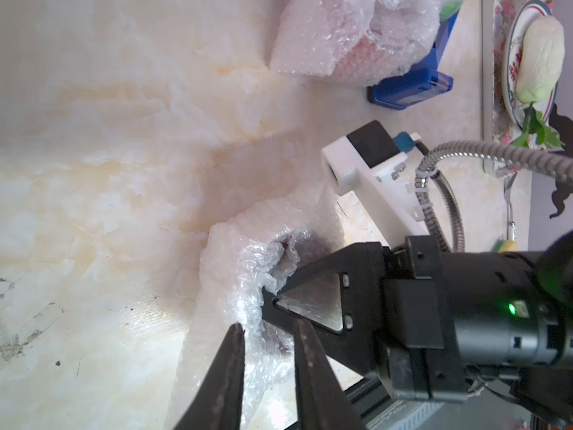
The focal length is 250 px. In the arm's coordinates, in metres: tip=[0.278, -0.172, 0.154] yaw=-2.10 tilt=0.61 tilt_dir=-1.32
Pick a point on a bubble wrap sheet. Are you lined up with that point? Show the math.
Bubble wrap sheet: at (286, 232)
Spot straight below the gripper: (213, 278)
Error right in the picture ≈ 0.045 m
Error up in the picture ≈ 0.026 m
Picture right, in the arm's axes = (cos(yaw), sin(yaw)) = (cos(-2.10), sin(-2.10)) = (-0.505, -0.863)
Picture up, in the arm's axes = (-sin(yaw), cos(yaw)) = (0.863, -0.505)
Move = error right · picture right + error up · picture up = 0.045 · (-0.505, -0.863) + 0.026 · (0.863, -0.505) = (0.000, -0.052) m
Target = tip + move = (0.278, -0.172) + (0.000, -0.052) = (0.278, -0.224) m
Length of the move = √(0.000² + (-0.052)²) = 0.052 m
Lined up (within 0.02 m)? 0.052 ≥ 0.02, so no
